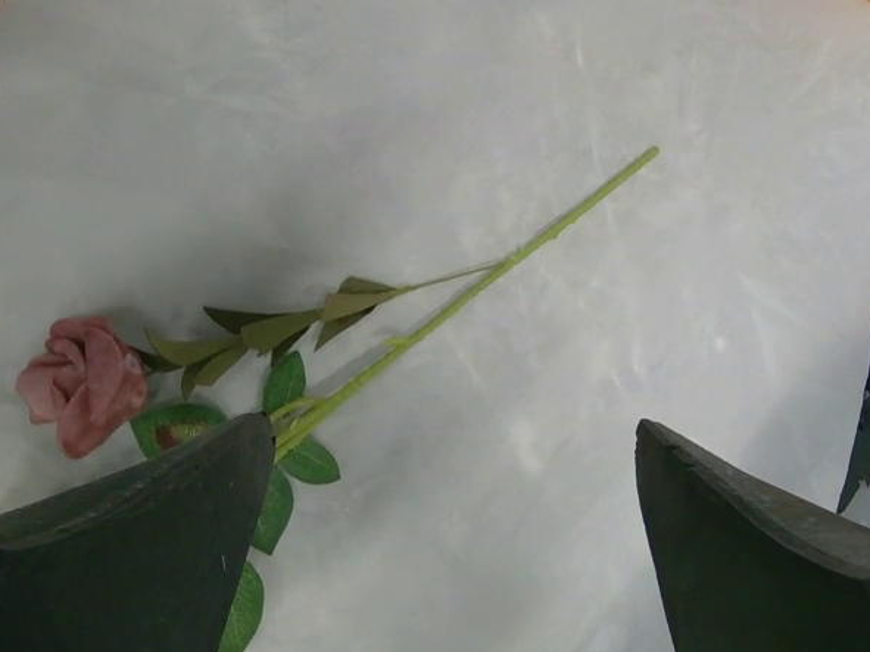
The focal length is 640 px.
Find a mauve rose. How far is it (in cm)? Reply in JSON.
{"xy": [81, 386], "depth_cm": 21.7}
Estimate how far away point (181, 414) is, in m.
0.257
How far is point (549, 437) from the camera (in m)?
0.366
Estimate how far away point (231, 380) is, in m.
0.280
